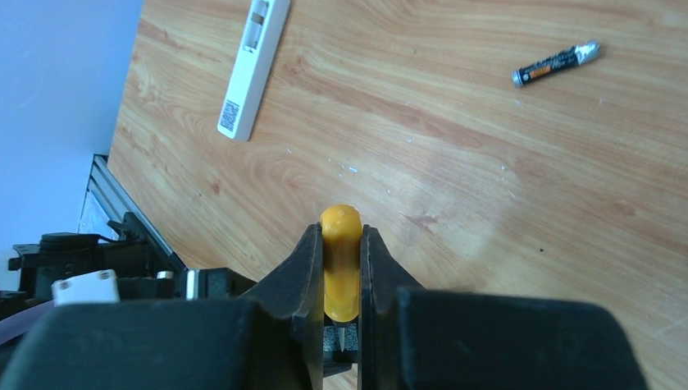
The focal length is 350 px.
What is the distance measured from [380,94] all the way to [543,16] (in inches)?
4.55

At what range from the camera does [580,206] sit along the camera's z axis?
19.1 cm

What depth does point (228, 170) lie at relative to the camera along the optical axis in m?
0.395

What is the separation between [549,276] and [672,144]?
8.7cm

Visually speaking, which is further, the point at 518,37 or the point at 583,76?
the point at 518,37

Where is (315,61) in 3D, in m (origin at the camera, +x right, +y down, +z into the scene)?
(-0.026, -0.122, 0.320)

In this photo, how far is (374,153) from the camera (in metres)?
0.276

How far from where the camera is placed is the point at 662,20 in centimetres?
17.4

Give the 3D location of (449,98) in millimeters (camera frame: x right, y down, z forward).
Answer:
(72, -66, 240)

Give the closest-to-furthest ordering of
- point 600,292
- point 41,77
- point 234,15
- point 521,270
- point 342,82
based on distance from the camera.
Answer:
point 600,292 → point 521,270 → point 342,82 → point 234,15 → point 41,77

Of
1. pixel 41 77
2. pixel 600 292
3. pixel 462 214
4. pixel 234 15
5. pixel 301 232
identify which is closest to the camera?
pixel 600 292

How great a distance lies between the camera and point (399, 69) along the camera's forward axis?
265mm

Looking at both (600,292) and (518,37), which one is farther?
(518,37)

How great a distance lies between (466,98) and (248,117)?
0.221 meters

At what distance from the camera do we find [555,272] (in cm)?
19.7

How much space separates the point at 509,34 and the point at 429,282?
6.62 inches

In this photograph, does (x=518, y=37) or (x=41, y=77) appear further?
(x=41, y=77)

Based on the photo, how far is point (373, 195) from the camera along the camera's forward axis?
275 mm

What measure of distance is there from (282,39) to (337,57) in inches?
3.17

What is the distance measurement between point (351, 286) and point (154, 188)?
464mm

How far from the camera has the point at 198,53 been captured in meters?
0.448

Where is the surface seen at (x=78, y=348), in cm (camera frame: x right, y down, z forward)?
(-2.5, 1.4, 3.2)

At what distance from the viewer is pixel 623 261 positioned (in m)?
0.179
